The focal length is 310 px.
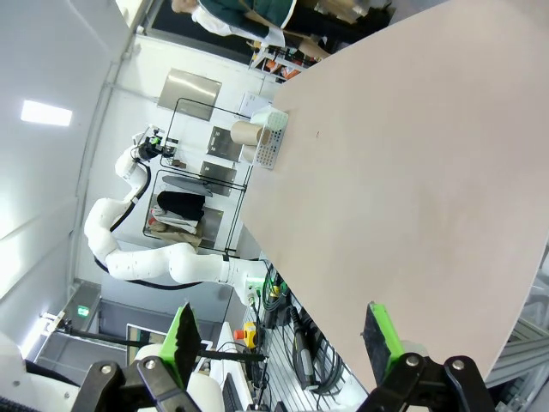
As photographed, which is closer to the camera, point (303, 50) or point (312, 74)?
point (312, 74)

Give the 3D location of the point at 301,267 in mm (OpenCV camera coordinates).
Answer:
(56, 107, 664)

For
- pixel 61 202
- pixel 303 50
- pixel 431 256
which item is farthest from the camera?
pixel 61 202

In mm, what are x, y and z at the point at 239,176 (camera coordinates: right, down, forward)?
(-520, -596, 4486)

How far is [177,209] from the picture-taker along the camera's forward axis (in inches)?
162.68

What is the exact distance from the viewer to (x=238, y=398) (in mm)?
1041

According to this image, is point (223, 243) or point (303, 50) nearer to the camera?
point (303, 50)

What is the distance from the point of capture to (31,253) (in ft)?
7.756

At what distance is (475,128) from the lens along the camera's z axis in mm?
304

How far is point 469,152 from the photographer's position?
31.0 cm

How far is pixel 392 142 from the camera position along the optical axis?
0.457 m

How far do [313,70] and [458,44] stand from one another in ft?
1.926

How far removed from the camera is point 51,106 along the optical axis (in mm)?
2158

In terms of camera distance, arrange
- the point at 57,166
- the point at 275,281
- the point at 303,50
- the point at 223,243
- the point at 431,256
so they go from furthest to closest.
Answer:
the point at 223,243 → the point at 57,166 → the point at 303,50 → the point at 275,281 → the point at 431,256

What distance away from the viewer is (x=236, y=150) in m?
4.391

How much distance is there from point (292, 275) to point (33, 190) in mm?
2722

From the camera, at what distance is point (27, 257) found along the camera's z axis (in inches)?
89.74

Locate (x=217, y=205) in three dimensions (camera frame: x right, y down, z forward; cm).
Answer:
(-85.1, -17.5, 451.6)

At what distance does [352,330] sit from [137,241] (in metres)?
4.352

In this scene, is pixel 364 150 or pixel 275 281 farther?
pixel 275 281

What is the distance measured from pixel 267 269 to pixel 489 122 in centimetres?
102.0

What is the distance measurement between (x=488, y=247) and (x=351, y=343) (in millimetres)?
257

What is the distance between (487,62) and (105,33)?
147.85 inches
